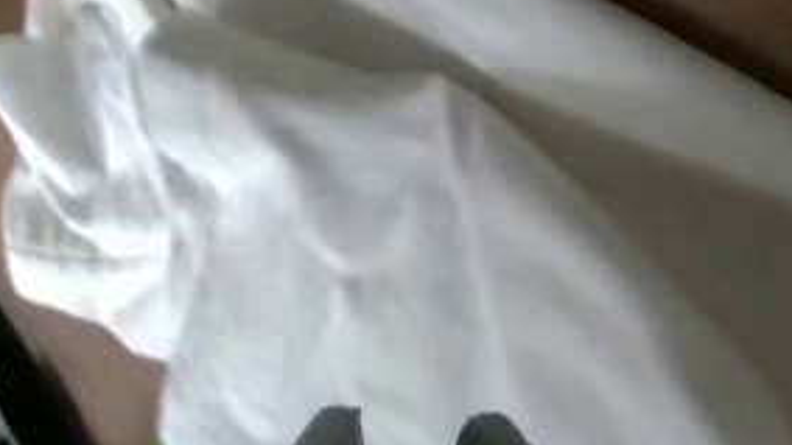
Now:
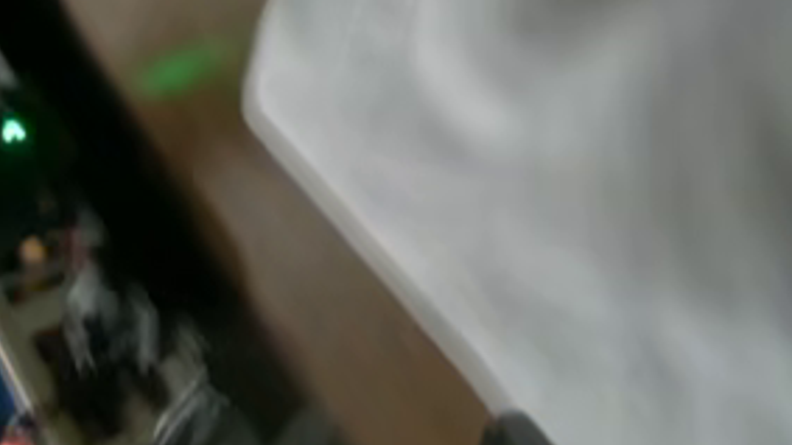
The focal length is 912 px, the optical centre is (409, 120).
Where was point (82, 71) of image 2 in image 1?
out of view
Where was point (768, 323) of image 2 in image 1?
out of view
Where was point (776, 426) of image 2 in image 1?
out of view
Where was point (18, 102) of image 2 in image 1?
out of view
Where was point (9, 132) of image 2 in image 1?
out of view
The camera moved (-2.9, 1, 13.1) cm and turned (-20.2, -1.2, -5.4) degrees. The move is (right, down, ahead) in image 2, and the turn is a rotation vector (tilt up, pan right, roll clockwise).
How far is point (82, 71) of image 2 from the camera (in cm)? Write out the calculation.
Match in image 1: out of view, so can't triangulate
Estimated depth ≈ 39.0 cm
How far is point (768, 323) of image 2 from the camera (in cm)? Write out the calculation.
Match in image 1: out of view, so can't triangulate
Estimated depth ≈ 13.5 cm
